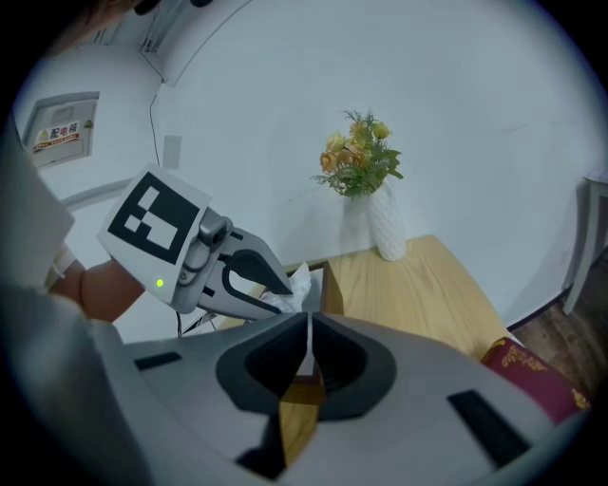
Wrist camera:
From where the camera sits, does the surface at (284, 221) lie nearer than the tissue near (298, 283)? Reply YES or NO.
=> NO.
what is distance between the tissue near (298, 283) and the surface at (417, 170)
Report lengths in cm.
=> Around 39.3cm.
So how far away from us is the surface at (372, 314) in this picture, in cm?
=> Around 21.5cm.
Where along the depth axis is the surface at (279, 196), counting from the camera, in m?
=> Around 0.463m.
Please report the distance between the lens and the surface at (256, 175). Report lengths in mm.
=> Around 464mm.
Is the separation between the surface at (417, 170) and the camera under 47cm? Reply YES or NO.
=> YES.
